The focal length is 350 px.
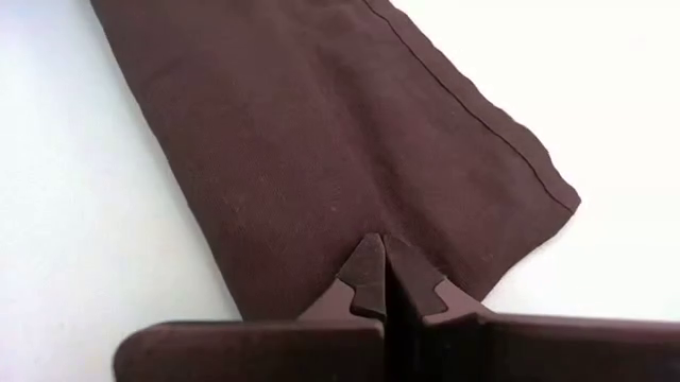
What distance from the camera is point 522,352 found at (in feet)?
0.117

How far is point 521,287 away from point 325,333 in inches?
4.20

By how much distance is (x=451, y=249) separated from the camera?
4.64 inches

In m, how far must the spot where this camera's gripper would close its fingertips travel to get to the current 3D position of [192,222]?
0.063

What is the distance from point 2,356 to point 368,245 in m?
0.107

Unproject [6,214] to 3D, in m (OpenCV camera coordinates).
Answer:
(-0.107, 0.007, 0.108)

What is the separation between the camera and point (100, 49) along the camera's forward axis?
13.3 centimetres

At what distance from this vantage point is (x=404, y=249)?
9.3 centimetres

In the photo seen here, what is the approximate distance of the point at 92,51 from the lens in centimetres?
13.2

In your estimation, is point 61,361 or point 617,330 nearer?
point 617,330

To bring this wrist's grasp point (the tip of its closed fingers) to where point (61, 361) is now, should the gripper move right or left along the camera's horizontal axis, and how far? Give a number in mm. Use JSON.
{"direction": "left", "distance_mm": 92}

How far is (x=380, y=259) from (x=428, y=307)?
2.4 cm

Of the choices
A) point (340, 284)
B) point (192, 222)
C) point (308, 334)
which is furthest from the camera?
point (192, 222)

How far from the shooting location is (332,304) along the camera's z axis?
6.4 centimetres

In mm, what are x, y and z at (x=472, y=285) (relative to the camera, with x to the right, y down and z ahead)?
(43, 31, 115)

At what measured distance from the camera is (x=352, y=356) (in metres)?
0.035

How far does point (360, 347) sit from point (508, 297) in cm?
10.0

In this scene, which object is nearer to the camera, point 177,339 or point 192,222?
point 177,339

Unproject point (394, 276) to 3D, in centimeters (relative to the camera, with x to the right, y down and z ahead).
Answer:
(1.2, 1.9, 8.0)

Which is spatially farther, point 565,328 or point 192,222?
point 192,222

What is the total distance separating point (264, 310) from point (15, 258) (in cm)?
7.7

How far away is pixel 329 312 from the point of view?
61 mm

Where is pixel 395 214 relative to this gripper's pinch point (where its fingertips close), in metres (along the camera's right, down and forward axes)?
(0.008, -0.011, 0.014)

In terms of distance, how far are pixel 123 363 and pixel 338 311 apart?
0.034m

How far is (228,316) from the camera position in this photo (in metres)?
0.108

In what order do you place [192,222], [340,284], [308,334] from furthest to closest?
[192,222] → [340,284] → [308,334]
